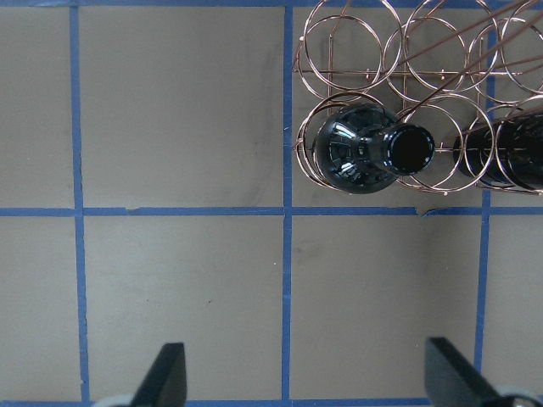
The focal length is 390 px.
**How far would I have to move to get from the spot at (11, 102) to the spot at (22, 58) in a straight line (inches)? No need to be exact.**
2

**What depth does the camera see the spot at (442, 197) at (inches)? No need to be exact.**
18

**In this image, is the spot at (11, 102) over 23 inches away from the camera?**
no

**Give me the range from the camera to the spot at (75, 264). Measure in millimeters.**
465

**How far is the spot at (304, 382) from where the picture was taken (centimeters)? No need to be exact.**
48

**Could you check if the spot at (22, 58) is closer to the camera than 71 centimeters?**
yes

